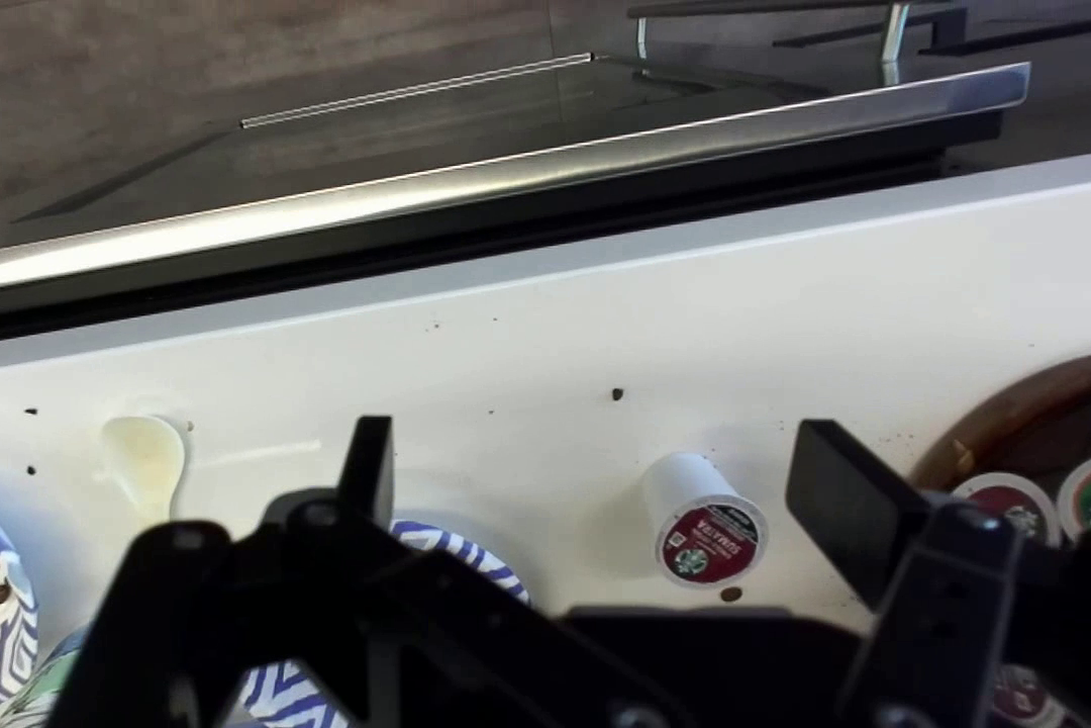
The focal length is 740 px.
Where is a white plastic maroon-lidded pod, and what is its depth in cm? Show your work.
Pixel: (707, 524)
Edges: (658, 562), (730, 486)
Size in the image = √((730 − 658)² + (562 − 486)²) = 105 px
Physical size ≈ 4.4 cm
Distance = focal length × physical size / size in the image = 740 × 4.4 / 105 = 31.0 cm
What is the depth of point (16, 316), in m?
0.380
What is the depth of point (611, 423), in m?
0.341
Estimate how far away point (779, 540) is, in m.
0.371
